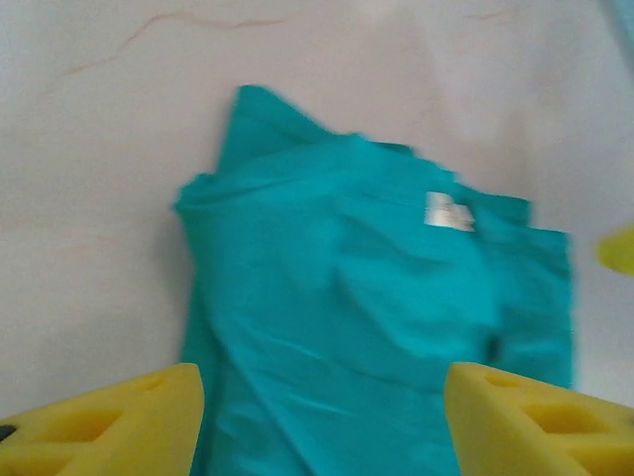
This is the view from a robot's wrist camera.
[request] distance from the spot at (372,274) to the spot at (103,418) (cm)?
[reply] 13.0 cm
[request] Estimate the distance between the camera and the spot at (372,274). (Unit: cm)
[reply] 18.3 cm
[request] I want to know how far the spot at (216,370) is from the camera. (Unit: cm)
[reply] 15.5 cm
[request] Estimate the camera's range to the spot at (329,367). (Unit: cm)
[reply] 16.8 cm
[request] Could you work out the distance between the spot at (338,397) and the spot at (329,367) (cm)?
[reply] 1.4 cm
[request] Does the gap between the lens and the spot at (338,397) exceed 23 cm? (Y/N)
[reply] N
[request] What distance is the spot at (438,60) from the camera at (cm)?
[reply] 28.1 cm
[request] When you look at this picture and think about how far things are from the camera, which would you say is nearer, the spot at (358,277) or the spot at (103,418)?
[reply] the spot at (103,418)
